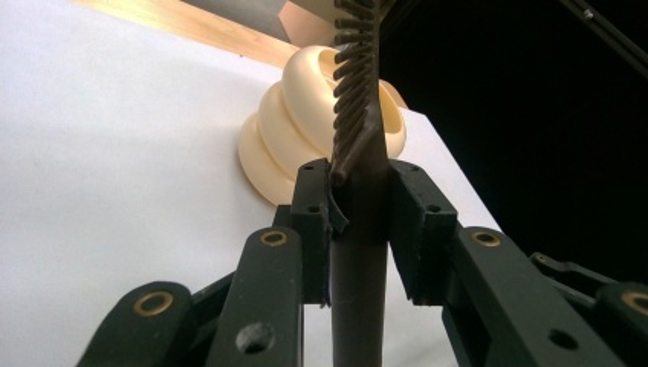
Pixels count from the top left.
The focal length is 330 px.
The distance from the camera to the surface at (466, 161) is 49.9 in.
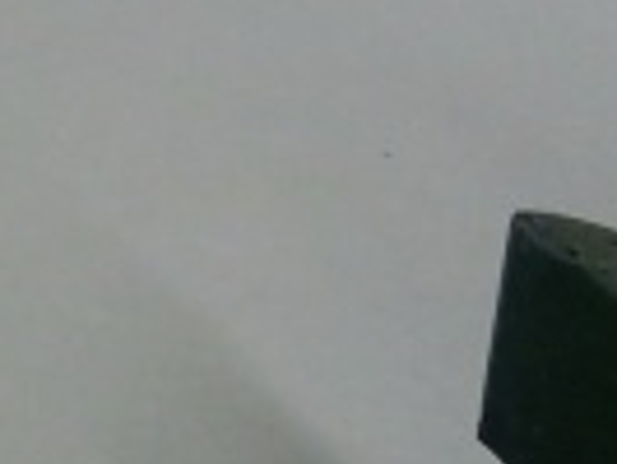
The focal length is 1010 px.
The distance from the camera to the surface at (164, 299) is 6.3 in.
